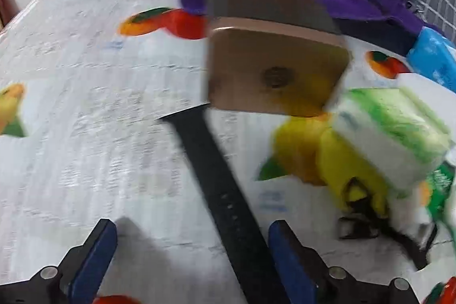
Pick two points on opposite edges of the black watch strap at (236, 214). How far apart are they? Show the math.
Real span: about 2.1 cm
Edge pixels: (214, 225), (250, 208)
Span in pixels = sqrt((250 - 214)^2 + (225 - 208)^2) = 40 px
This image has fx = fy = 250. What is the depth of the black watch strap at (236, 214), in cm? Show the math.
Distance from the camera = focal length * real span / span in pixels = 250 * 2.1 / 40 = 13.1 cm
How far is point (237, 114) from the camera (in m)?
0.15
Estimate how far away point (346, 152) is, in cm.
11.6
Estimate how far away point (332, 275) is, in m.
0.07
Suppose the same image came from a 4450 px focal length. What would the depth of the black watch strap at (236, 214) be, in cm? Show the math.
Distance from the camera = focal length * real span / span in pixels = 4450 * 2.1 / 40 = 233.6 cm
